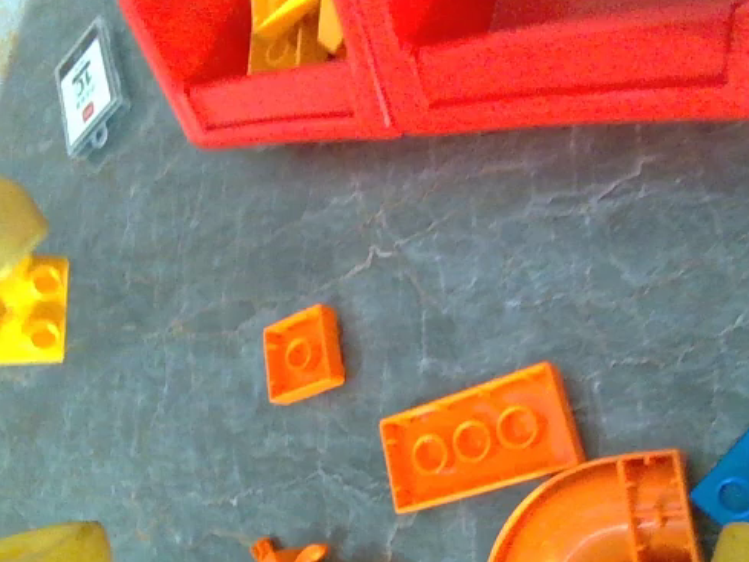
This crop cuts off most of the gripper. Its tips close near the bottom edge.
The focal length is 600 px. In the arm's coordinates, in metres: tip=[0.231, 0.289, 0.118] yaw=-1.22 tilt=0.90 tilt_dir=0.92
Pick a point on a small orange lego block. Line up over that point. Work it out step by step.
Small orange lego block: at (304, 362)
Going straight down, the gripper lands at: (594, 526)
Offset right in the picture ≈ -0.113 m
Offset up in the picture ≈ 0.061 m
Picture right, in the arm's axes = (cos(yaw), sin(yaw)) = (cos(-1.22), sin(-1.22)) = (0.344, -0.939)
Picture up, in the arm's axes = (-sin(yaw), cos(yaw)) = (0.939, 0.344)
Move = offset right × picture right + offset up × picture up = -0.113 × (0.344, -0.939) + 0.061 × (0.939, 0.344) = (0.018, 0.127) m
New position = tip + move = (0.231, 0.289) + (0.018, 0.127) = (0.249, 0.416) m
Length of the move = √(0.018² + 0.127²) = 0.128 m
Lined up before moving (within 0.02 m)? 0.128 ≥ 0.02, so no
